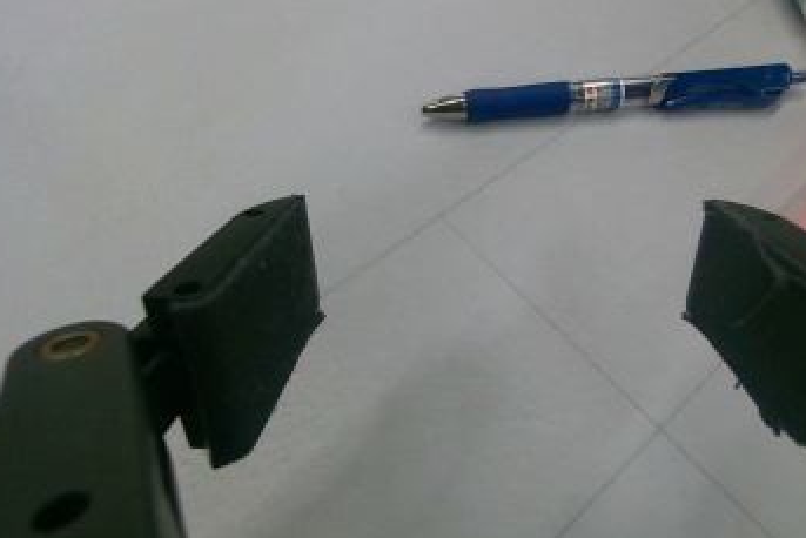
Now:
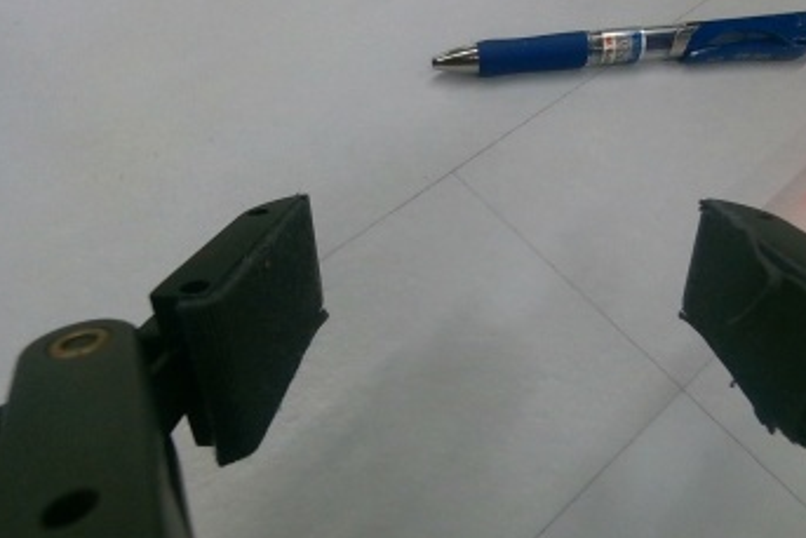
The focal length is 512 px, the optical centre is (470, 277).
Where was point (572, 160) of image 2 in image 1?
[555, 205]
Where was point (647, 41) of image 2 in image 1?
[626, 90]
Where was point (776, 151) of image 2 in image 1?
[749, 196]
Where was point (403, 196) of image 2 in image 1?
[393, 239]
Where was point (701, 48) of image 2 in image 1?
[677, 97]
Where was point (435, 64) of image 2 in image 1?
[425, 111]
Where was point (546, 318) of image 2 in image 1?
[530, 359]
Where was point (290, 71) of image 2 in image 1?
[285, 117]
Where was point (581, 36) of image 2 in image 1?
[563, 86]
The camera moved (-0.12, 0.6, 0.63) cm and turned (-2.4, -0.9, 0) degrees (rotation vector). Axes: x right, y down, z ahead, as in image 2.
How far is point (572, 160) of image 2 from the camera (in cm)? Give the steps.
Match in image 1: (555, 205)
Lens distortion: small
Corrected for the turn = (555, 205) rotated by (2.4, 0.9, 0) degrees = (564, 183)
Shift in y = 183 - 160 = 23 px
Pixels from centre = 183 - 277 = -94 px
Depth = (focal length * move down - pixels from centre * move ahead) / shift = (512 * 0.6 - (-94) * 0.63) / 23 = (307.2 - (-59.22)) / 23 = 366.42 / 23 = 15.9 cm
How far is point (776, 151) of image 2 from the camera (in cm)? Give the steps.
Match in image 1: (749, 196)
Lens distortion: small
Corrected for the turn = (749, 196) rotated by (2.4, 0.9, 0) degrees = (762, 173)
Shift in y = 173 - 151 = 22 px
Pixels from centre = 173 - 277 = -104 px
Depth = (focal length * move down - pixels from centre * move ahead) / shift = (512 * 0.6 - (-104) * 0.63) / 22 = (307.2 - (-65.52)) / 22 = 372.72 / 22 = 16.9 cm
